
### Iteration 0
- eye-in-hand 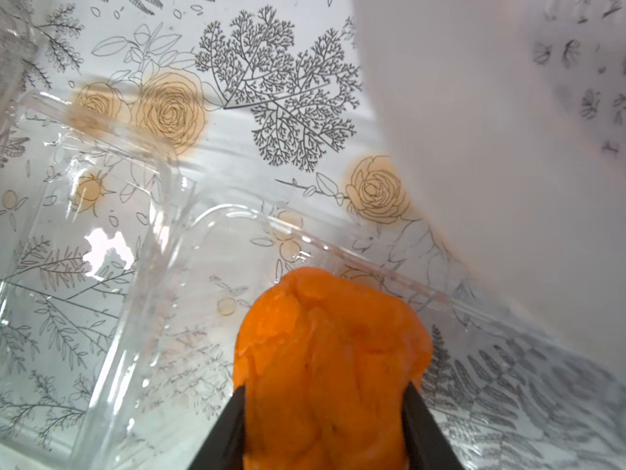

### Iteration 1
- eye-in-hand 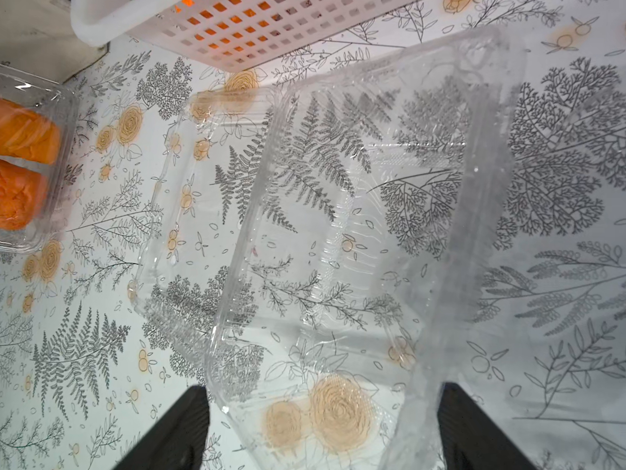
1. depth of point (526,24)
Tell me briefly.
17.5 cm.
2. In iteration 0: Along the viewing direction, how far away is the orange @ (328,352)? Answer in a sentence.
Its depth is about 8.0 cm.
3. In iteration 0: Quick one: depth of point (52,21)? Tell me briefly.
Roughly 17.0 cm.
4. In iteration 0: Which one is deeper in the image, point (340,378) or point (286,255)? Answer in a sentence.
Point (286,255) is further away.
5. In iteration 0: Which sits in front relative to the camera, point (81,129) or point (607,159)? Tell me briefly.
Should be point (607,159).
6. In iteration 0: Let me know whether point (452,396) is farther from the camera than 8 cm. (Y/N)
Y.
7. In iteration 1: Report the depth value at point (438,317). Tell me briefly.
17.8 cm from the camera.
